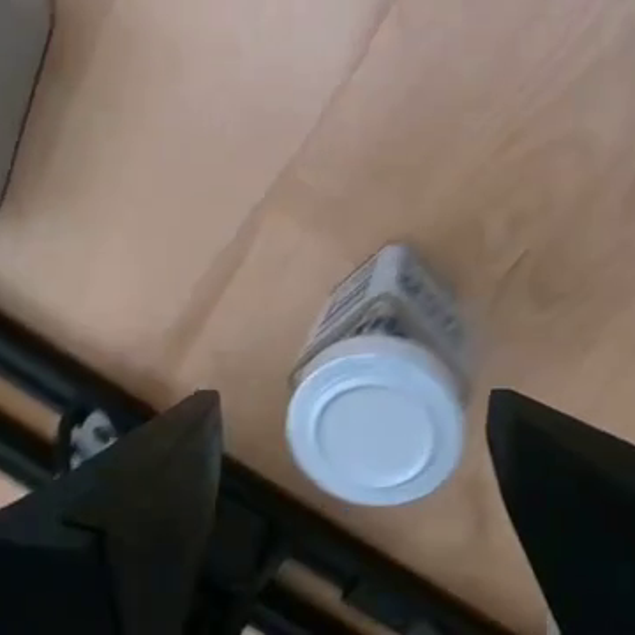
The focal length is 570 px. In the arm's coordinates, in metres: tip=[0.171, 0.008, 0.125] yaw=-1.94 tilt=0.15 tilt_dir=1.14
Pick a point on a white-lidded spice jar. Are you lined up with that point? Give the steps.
White-lidded spice jar: at (381, 373)
Where the gripper would land: (360, 344)
Error right in the picture ~ 0.006 m
Error up in the picture ~ -0.005 m
Picture right, in the arm's axes = (cos(yaw), sin(yaw)) = (cos(-1.94), sin(-1.94)) = (-0.361, -0.933)
Picture up, in the arm's axes = (-sin(yaw), cos(yaw)) = (0.933, -0.361)
Move = error right * picture right + error up * picture up = 0.006 * (-0.361, -0.933) + (-0.005) * (0.933, -0.361) = (-0.007, -0.004) m
Target = tip + move = (0.171, 0.008) + (-0.007, -0.004) = (0.164, 0.004) m
Distance to move = sqrt((-0.007)**2 + (-0.004)**2) = 0.008 m
Lined up (within 0.02 m)? 0.008 < 0.02, so yes
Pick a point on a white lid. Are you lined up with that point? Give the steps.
White lid: at (376, 417)
Where the gripper would land: (360, 344)
Error right in the picture ~ 0.006 m
Error up in the picture ~ -0.017 m
Picture right, in the arm's axes = (cos(yaw), sin(yaw)) = (cos(-1.94), sin(-1.94)) = (-0.361, -0.933)
Picture up, in the arm's axes = (-sin(yaw), cos(yaw)) = (0.933, -0.361)
Move = error right * picture right + error up * picture up = 0.006 * (-0.361, -0.933) + (-0.017) * (0.933, -0.361) = (-0.018, 0.001) m
Target = tip + move = (0.171, 0.008) + (-0.018, 0.001) = (0.153, 0.009) m
Distance to move = sqrt((-0.018)**2 + 0.001**2) = 0.018 m
Lined up (within 0.02 m)? 0.018 < 0.02, so yes
